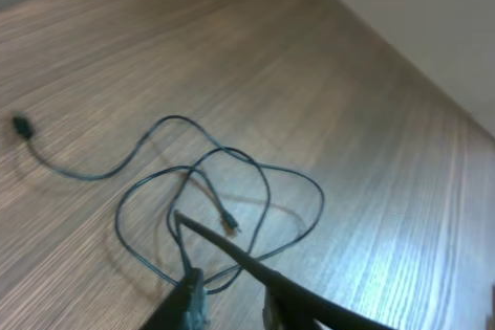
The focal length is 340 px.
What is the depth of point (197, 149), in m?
0.393
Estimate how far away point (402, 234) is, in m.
0.476
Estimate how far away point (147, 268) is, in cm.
30.5
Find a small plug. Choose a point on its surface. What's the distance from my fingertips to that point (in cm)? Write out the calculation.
Where the fingertips would meet: pixel (234, 286), depth ~ 9.5 cm
Small plug: pixel (23, 127), depth ~ 31.1 cm
Forward = object depth - fingertip depth = 31.1 - 9.5 = 21.6 cm
Right of the fingertips ~ -19.6 cm
Down from the fingertips ~ -7.0 cm
Total distance = sqrt(forward**2 + right**2 + down**2) = sqrt(21.6**2 + (-19.6)**2 + (-7.0)**2) = 30.0 cm
